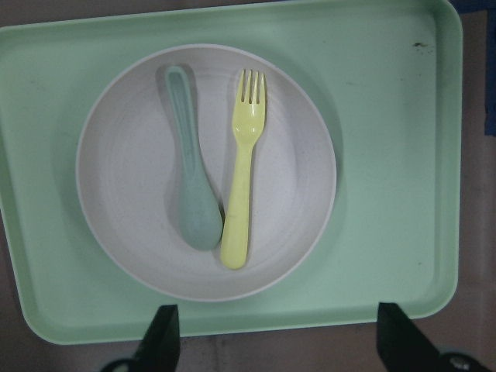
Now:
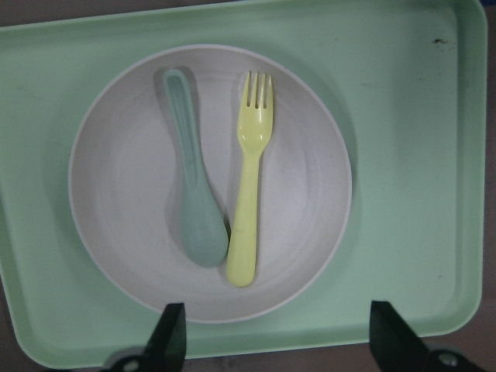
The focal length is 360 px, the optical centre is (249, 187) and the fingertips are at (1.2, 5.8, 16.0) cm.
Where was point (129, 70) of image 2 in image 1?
[134, 67]
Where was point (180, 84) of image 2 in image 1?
[180, 80]
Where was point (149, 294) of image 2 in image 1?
[148, 274]
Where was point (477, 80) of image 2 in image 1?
[453, 80]
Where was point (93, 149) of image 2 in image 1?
[99, 139]
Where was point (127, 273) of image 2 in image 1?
[128, 254]
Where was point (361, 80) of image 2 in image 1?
[347, 79]
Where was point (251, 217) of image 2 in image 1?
[244, 204]
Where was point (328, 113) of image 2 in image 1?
[316, 109]
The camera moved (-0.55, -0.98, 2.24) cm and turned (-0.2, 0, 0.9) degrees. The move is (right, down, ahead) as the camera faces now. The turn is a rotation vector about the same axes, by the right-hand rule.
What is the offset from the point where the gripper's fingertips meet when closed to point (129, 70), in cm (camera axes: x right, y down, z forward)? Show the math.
In image 1: (134, 67)
Lens distortion: small
Without the rotation = (134, 67) rotated by (0.2, 0, -0.9) degrees = (132, 67)
Disparity in x = 132 - 129 = 3 px, too small to triangulate
Depth ~ 23.7 cm
Right of the camera = (x - centre x) * depth / focal length = (129 - 249) * 23.7 / 360 = -7.9 cm
Down from the camera = (y - centre y) * depth / focal length = (70 - 187) * 23.7 / 360 = -7.7 cm
From the fingertips = (right, down, depth) - fingertips = (-7.9, -7.7, 23.7) - (1.2, 5.8, 16.0) = (-9.1, -13.5, 7.7) cm
Would closing now pinch that exact spot? no
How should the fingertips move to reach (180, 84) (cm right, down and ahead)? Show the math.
In image 1: (180, 80)
Lens distortion: small
Without the rotation = (180, 80) rotated by (0.2, 0, -0.9) degrees = (178, 80)
Disparity in y = 80 - 84 = -4 px, too small to triangulate
Depth ~ 25.2 cm
Right of the camera = (x - centre x) * depth / focal length = (180 - 249) * 25.2 / 360 = -4.8 cm
Down from the camera = (y - centre y) * depth / focal length = (84 - 187) * 25.2 / 360 = -7.2 cm
From the fingertips = (right, down, depth) - fingertips = (-4.8, -7.2, 25.2) - (1.2, 5.8, 16.0) = (-6.0, -13.0, 9.2) cm
Would closing now pinch that exact spot? no
